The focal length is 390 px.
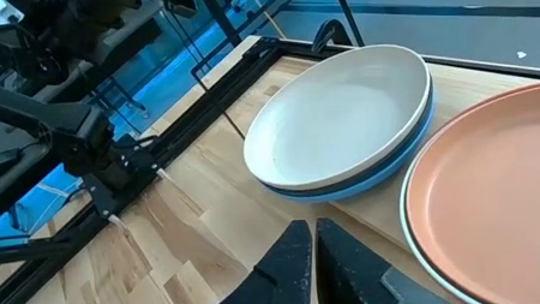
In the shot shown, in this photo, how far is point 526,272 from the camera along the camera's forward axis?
22.9 cm

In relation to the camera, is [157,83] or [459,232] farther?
[157,83]

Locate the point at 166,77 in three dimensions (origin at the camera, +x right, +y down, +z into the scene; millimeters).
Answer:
(-906, -648, 3433)

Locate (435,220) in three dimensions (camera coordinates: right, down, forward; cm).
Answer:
(12.0, 5.0, 27.9)

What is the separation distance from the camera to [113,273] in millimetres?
543

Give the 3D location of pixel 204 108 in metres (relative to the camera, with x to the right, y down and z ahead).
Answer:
(-0.121, -0.079, 0.725)

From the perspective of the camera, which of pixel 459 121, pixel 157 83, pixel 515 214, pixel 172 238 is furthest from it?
pixel 157 83

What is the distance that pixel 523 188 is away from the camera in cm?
26.9

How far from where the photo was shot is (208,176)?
59.2 cm

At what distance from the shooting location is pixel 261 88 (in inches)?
27.42

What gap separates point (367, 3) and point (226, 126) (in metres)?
2.29

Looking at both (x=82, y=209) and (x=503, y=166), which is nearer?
(x=503, y=166)

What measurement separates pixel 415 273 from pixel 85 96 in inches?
33.01

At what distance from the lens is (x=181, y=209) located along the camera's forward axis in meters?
0.57

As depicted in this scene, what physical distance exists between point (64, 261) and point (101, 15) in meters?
0.40

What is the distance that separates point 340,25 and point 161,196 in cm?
41.0

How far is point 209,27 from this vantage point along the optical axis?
3.41 meters

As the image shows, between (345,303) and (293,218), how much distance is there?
0.38 m

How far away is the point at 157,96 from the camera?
127.99 inches

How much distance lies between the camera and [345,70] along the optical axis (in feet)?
1.48

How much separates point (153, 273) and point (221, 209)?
0.396 ft

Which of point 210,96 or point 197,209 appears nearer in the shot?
point 197,209

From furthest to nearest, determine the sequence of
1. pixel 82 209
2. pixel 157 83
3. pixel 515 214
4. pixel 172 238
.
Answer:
1. pixel 157 83
2. pixel 82 209
3. pixel 172 238
4. pixel 515 214
